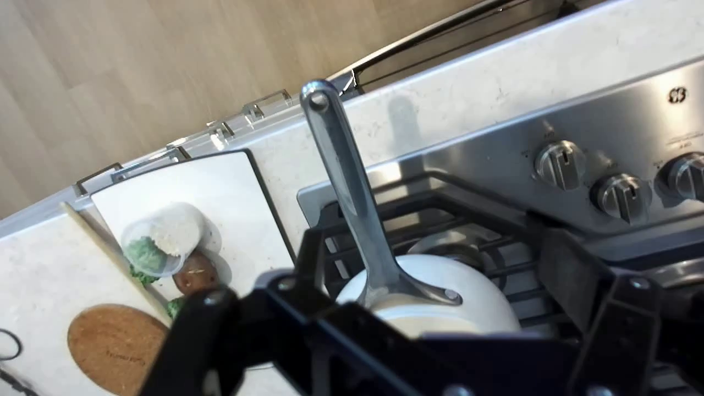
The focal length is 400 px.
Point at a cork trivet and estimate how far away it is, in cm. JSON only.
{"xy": [116, 333], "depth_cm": 57.3}
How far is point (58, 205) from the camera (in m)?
0.526
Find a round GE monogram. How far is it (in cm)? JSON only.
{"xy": [677, 94], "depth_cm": 35.9}
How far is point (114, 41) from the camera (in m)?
1.373
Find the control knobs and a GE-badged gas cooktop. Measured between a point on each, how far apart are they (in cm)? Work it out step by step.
Control knobs: at (560, 164), depth ≈ 38.1 cm
GE-badged gas cooktop: at (487, 156), depth ≈ 40.4 cm
Gap in the image plane ≈ 6.2 cm
Depth gap = 40.4 - 38.1 = 2.3 cm
Total distance = √(gap in the image plane² + depth gap²) = √(6.2² + 2.3²) = 6.6 cm
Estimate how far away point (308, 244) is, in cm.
14.1
